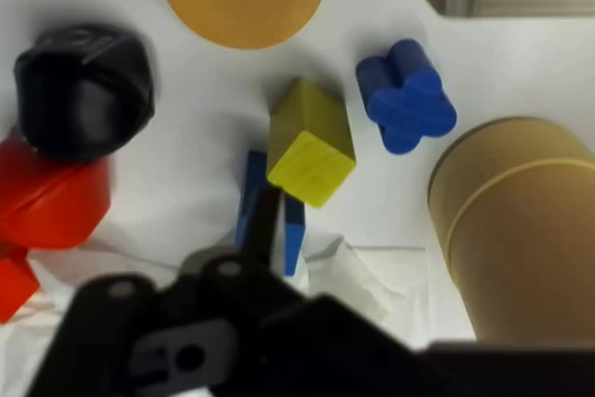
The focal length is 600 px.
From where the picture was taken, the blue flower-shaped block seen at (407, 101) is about 267 millimeters away.
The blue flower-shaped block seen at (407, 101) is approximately 36 millimeters in width.
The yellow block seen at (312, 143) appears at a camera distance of 248 millimeters.
